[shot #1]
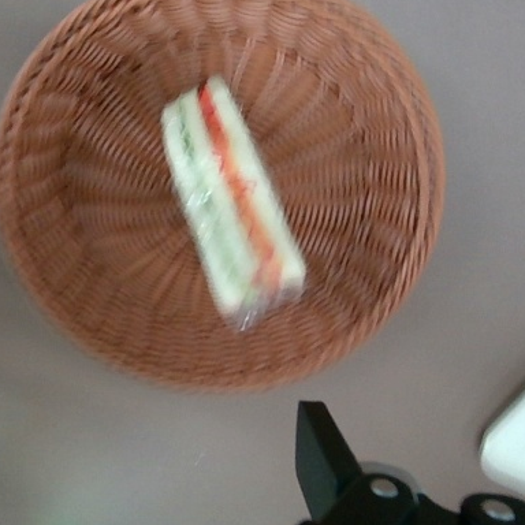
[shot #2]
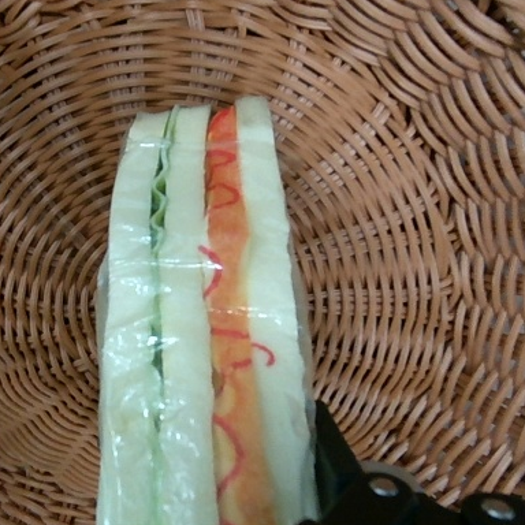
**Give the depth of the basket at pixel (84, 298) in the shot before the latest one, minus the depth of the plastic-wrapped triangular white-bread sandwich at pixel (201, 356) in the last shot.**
0.279 meters.

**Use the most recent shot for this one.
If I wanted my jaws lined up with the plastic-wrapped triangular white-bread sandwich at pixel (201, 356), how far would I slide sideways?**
Right by 0.016 meters.

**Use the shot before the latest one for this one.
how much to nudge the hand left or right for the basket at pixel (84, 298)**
Left by 0.063 meters.

